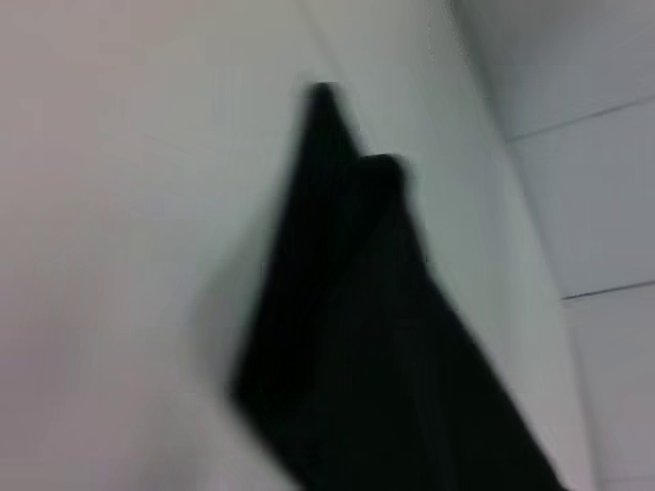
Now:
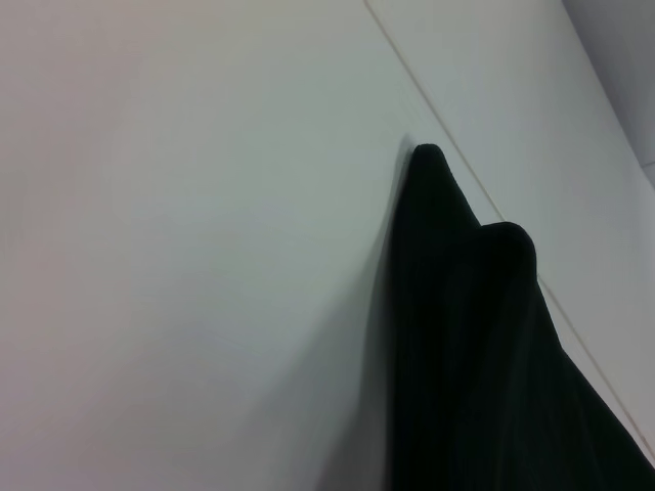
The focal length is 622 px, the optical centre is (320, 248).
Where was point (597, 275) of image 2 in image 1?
[466, 225]
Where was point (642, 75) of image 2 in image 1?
[517, 59]
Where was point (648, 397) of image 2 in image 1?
[499, 331]
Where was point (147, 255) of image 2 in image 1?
[128, 128]
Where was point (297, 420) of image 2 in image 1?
[236, 281]
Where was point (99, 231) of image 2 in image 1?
[94, 101]
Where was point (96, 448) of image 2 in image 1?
[97, 264]
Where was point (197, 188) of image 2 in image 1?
[163, 83]
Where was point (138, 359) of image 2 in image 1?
[124, 206]
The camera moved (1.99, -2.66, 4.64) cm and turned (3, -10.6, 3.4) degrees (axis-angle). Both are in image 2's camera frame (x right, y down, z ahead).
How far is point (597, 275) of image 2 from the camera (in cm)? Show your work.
In image 1: (466, 225)
Lens distortion: small
With the camera's turn undone = (466, 225) rotated by (-3, 10.6, -3.4) degrees = (593, 245)
Disparity in y = 245 - 275 = -30 px
Pixels from centre = 245 - 248 = -3 px
Depth = (focal length * move down - pixels from centre * move ahead) / disparity = (622 * (-2.66) - (-3) * 4.64) / (-30) = (-1654.52 - (-13.92)) / (-30) = -1640.6 / (-30) = 54.7 cm
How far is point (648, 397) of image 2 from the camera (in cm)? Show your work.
In image 1: (499, 331)
Lens distortion: small
With the camera's turn undone = (499, 331) rotated by (-3, 10.6, -3.4) degrees = (641, 357)
Disparity in y = 357 - 397 = -40 px
Pixels from centre = 357 - 248 = 109 px
Depth = (focal length * move down - pixels from centre * move ahead) / disparity = (622 * (-2.66) - 109 * 4.64) / (-40) = (-1654.52 - 505.76) / (-40) = -2160.28 / (-40) = 54.0 cm
